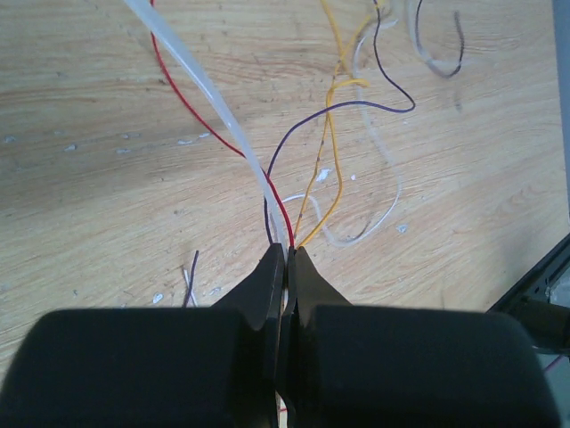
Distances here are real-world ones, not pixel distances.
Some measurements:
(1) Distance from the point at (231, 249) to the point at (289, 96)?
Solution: approximately 5.0 inches
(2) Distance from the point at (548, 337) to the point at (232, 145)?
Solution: approximately 19.1 inches
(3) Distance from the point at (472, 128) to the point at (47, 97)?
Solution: approximately 17.0 inches
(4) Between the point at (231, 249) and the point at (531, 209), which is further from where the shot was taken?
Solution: the point at (531, 209)
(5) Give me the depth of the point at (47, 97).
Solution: approximately 7.3 inches
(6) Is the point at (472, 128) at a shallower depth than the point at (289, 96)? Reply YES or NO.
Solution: NO
